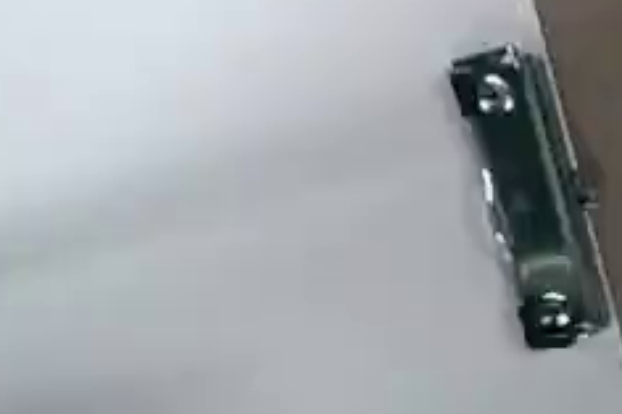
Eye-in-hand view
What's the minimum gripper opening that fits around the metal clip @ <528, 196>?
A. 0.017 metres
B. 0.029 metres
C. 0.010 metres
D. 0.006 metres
B
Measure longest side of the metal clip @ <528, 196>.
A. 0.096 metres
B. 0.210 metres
A
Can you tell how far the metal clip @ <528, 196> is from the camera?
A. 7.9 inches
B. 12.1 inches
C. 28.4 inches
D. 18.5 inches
B
